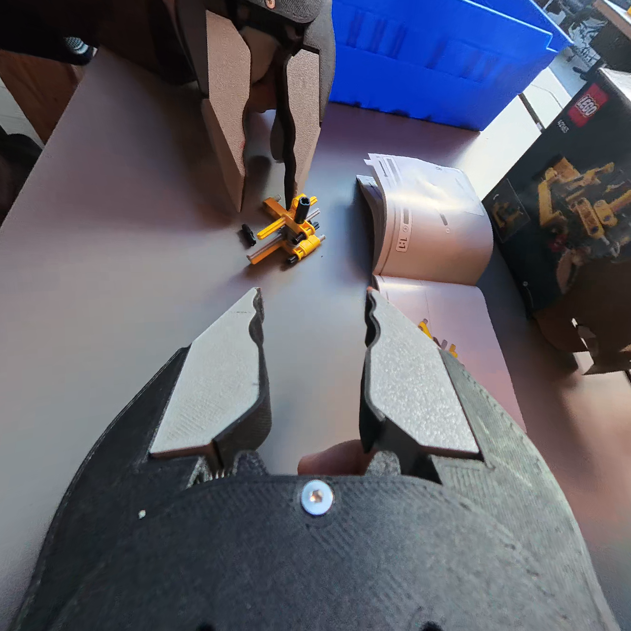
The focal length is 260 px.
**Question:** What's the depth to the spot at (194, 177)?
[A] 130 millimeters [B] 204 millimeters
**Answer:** [B] 204 millimeters

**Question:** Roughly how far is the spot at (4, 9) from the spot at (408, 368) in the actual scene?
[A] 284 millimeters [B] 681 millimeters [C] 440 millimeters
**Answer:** [C] 440 millimeters

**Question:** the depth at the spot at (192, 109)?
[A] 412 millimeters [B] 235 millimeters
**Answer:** [B] 235 millimeters

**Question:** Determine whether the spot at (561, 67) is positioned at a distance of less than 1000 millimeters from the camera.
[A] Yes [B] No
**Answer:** [B] No

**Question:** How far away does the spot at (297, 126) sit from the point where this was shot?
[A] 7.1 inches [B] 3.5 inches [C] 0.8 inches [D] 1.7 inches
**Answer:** [A] 7.1 inches

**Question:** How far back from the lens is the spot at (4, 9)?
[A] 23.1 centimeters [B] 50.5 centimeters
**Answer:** [A] 23.1 centimeters

